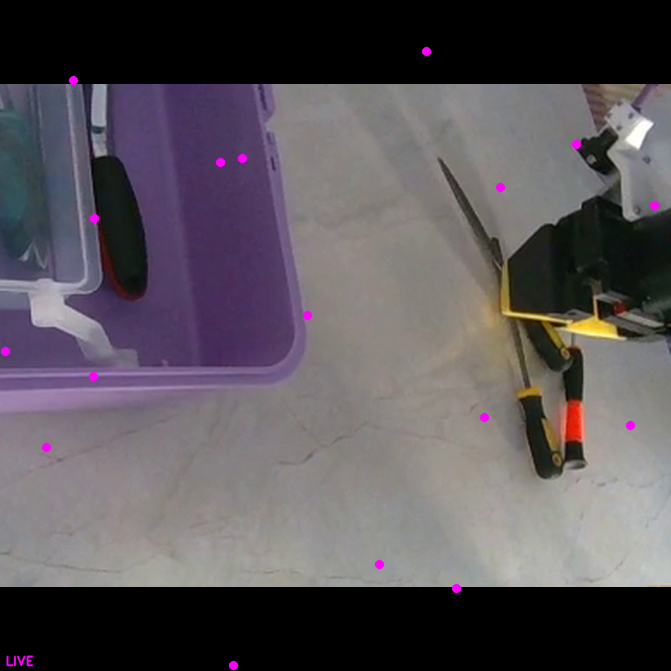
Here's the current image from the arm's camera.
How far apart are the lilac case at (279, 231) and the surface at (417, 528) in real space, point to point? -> 19cm
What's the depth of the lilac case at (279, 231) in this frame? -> 27cm
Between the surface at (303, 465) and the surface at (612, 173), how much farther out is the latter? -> 11cm
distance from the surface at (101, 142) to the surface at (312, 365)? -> 15cm
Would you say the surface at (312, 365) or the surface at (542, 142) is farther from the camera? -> The surface at (542, 142)
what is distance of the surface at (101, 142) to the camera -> 30cm
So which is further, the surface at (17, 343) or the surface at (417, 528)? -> The surface at (417, 528)
